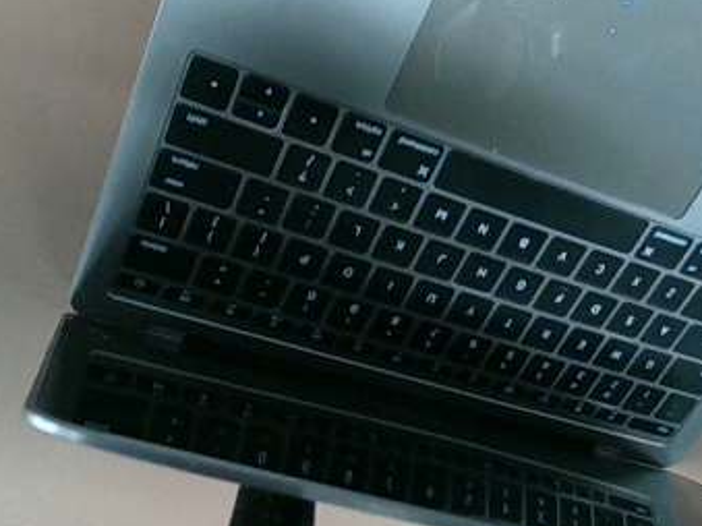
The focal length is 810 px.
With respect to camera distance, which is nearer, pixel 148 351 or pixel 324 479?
pixel 324 479

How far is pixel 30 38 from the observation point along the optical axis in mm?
264

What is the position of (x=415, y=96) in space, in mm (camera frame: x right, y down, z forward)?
(23, -60, 287)

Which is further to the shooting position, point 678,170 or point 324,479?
point 678,170

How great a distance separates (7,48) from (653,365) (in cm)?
30.0

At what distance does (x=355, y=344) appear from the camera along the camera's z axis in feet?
1.121

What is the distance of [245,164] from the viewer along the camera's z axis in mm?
291

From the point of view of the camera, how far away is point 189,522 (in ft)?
1.287

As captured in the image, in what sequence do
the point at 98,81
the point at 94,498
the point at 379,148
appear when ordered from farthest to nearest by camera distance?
1. the point at 94,498
2. the point at 379,148
3. the point at 98,81

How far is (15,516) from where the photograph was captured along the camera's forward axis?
0.376 m

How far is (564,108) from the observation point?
0.976 feet

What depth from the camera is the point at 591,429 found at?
0.388m

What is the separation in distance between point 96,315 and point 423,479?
168 mm

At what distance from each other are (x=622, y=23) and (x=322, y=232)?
13.3cm

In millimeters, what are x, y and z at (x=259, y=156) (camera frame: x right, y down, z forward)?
(-33, -39, 291)

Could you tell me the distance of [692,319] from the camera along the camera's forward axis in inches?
14.20

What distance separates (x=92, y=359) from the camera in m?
0.214

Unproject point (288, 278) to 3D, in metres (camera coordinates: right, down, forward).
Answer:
(-0.025, 0.006, 0.320)

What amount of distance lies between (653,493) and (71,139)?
0.852 ft

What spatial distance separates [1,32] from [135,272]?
0.100 m

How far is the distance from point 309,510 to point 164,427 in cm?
4.6

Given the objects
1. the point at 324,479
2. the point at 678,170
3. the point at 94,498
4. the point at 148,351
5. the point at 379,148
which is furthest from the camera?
the point at 94,498

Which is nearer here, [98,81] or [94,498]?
[98,81]
